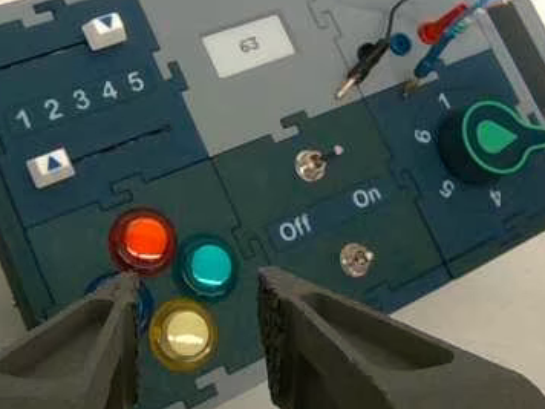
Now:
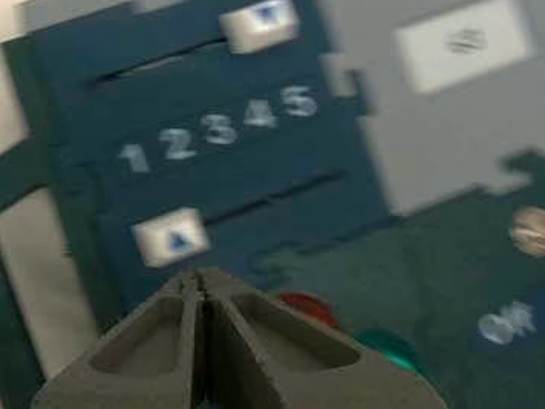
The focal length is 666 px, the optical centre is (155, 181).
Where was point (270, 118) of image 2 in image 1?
[118, 92]
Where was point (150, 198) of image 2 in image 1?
[35, 144]
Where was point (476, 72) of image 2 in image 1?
[257, 63]
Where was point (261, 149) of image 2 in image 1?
[112, 112]
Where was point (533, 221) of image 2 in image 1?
[308, 159]
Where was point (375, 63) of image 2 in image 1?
[188, 57]
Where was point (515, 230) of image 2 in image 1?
[297, 165]
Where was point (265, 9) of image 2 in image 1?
[105, 19]
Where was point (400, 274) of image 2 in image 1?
[215, 194]
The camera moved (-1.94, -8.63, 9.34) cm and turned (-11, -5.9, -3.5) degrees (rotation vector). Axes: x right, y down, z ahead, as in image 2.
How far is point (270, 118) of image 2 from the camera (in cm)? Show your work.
In image 1: (118, 92)
Lens distortion: small
With the camera's turn undone = (118, 92) rotated by (11, 5.9, 3.5) degrees = (196, -43)
Shift in y = -43 − 118 = -161 px
Pixels from centre = -43 − 181 = -224 px
Depth = (focal length × move down − pixels from centre × move ahead) ÷ shift = (666 × (-8.63) − (-224) × 9.34) ÷ (-161) = (-5747.58 − (-2092.16)) ÷ (-161) = -3655.42 ÷ (-161) = 22.7 cm
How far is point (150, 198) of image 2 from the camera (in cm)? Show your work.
In image 1: (35, 144)
Lens distortion: small
With the camera's turn undone = (35, 144) rotated by (11, 5.9, 3.5) degrees = (109, 9)
Shift in y = 9 − 198 = -189 px
Pixels from centre = 9 − 181 = -172 px
Depth = (focal length × move down − pixels from centre × move ahead) ÷ shift = (666 × (-8.63) − (-172) × 9.34) ÷ (-189) = (-5747.58 − (-1606.48)) ÷ (-189) = -4141.1 ÷ (-189) = 21.9 cm
